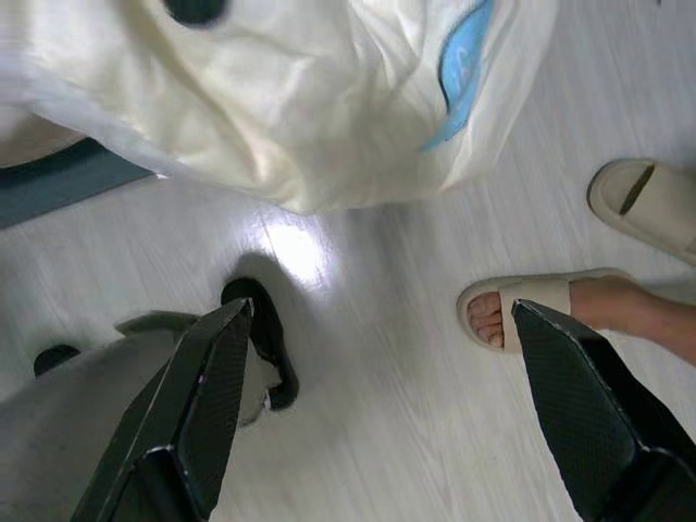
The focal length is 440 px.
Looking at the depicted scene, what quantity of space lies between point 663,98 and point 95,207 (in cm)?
80.6

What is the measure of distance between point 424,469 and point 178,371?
0.656m

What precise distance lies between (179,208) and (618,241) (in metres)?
0.620

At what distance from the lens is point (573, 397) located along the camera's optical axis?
8.5cm

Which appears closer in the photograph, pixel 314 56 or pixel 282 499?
pixel 314 56

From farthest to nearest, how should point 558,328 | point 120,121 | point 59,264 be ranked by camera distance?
point 59,264 → point 120,121 → point 558,328

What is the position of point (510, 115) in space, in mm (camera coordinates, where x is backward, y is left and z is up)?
(-287, -105, 89)

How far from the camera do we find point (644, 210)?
59.3 cm

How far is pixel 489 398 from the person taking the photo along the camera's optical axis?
63.6 centimetres

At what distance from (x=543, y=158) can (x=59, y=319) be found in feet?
2.299

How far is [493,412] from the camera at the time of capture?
25.13 inches

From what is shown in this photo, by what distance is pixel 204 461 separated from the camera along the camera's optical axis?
0.076 m

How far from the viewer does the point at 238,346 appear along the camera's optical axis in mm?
101

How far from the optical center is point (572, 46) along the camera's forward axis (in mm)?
622

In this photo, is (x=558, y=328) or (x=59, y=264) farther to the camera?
(x=59, y=264)

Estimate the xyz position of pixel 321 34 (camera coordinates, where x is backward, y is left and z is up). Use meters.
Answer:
(-0.149, 0.009, 0.074)

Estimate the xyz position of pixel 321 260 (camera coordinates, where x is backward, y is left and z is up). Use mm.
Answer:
(-608, 38, -10)

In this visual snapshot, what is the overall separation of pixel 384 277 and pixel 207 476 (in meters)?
0.542

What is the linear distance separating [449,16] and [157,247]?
19.91 inches

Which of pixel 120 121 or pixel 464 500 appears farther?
pixel 464 500

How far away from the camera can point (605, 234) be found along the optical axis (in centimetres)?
63.7

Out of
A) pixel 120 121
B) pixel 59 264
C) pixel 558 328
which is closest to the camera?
pixel 558 328

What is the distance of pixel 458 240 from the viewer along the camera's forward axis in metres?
0.617
